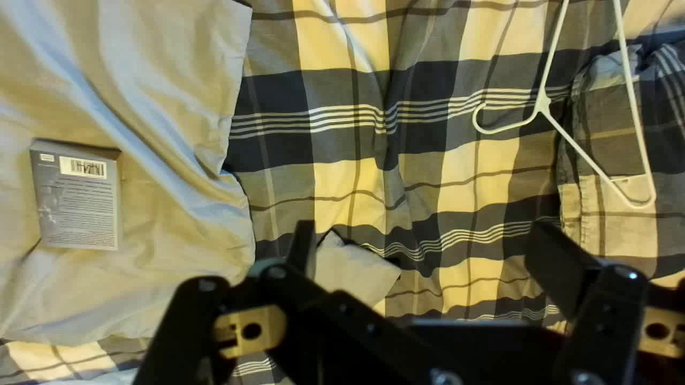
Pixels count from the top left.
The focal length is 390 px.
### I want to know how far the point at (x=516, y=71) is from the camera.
Looking through the camera, the point at (x=516, y=71) is about 64.8 centimetres away.

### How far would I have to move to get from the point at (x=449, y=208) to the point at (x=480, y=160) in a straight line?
The direct distance between the point at (x=449, y=208) and the point at (x=480, y=160) works out to 11.3 centimetres.

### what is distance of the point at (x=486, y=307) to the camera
Relative to the camera, the point at (x=486, y=307) sits at a depth of 100.8 centimetres.

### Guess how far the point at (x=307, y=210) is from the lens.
From where the picture was taken, the point at (x=307, y=210) is about 72.5 centimetres away.

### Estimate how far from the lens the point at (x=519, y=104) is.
The camera sees the point at (x=519, y=104) at a depth of 68.5 centimetres.

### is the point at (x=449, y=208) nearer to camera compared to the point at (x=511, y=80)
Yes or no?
No.

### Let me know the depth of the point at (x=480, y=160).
The point at (x=480, y=160) appears at a camera distance of 74.2 centimetres.

